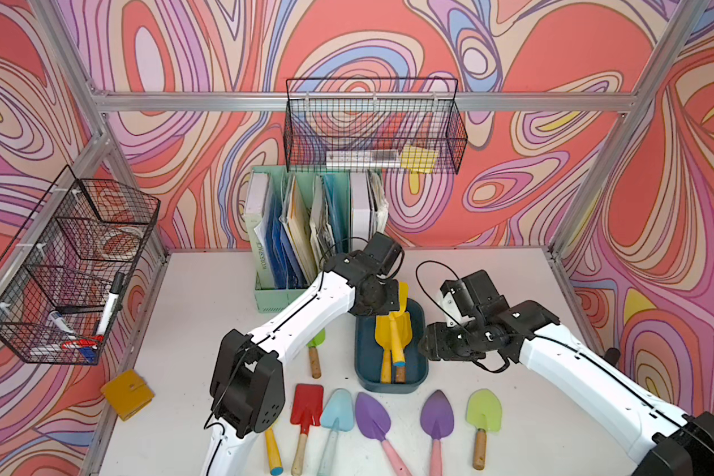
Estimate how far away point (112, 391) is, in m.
0.943
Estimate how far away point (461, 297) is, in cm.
66.1
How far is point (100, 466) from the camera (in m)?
0.853
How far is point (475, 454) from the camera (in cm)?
83.7
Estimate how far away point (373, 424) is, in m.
0.894
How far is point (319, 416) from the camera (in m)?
0.898
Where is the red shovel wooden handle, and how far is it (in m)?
(306, 402), 0.920 m
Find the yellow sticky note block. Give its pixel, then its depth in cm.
(129, 394), 94.1 cm
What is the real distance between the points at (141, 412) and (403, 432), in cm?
57.9
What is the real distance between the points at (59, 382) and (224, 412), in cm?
47.0
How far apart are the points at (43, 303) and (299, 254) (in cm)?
52.6
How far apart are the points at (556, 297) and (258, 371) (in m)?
0.925
